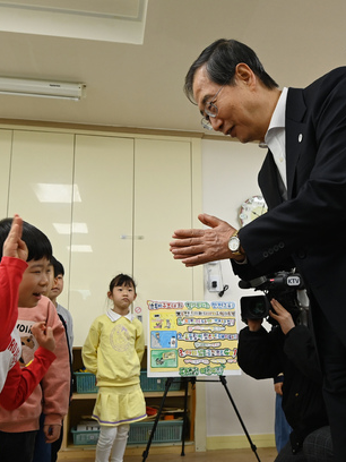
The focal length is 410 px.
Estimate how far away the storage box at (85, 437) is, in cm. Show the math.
Edges: (72, 436), (99, 435)
Physical size ≈ 19.9 cm
Apparent size = √((99 − 72)² + (436 − 435)²) = 27 px
Distance = focal length × physical size ÷ apparent size = 410 × 19.9 ÷ 27 = 302.2 cm
